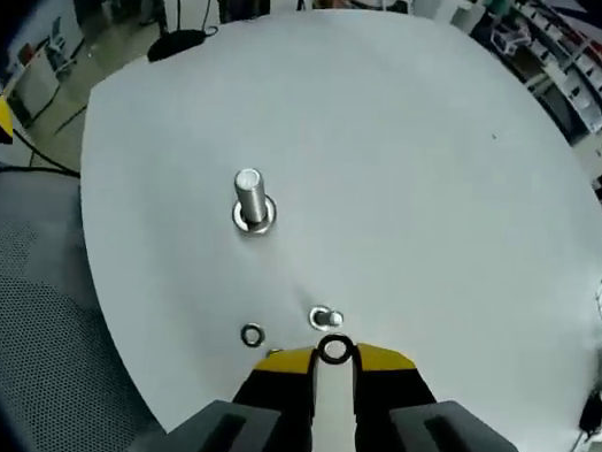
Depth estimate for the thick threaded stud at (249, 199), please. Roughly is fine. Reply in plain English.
The camera is separated from the thick threaded stud at (249, 199) by 160 mm.

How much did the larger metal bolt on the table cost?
Can't tell from the photo.

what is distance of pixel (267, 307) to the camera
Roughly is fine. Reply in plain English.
In this image, the depth of pixel (267, 307) is roughly 189 mm.

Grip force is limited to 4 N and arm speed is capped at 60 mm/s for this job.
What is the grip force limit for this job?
The grip force is limited to 4 N.

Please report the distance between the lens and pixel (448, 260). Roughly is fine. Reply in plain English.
The distance between the lens and pixel (448, 260) is 217 mm.

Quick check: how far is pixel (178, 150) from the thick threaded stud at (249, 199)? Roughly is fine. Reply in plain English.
Measured point to point, pixel (178, 150) and the thick threaded stud at (249, 199) are 144 mm apart.

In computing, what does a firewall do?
A firewall monitors network traffic and blocks or allows it according to security rules.

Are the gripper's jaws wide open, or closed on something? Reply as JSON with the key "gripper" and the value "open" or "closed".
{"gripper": "closed"}

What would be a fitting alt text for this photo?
A gripper with yellow and black tips holds a dark ring above a white table with metal bolts and small rings on it.

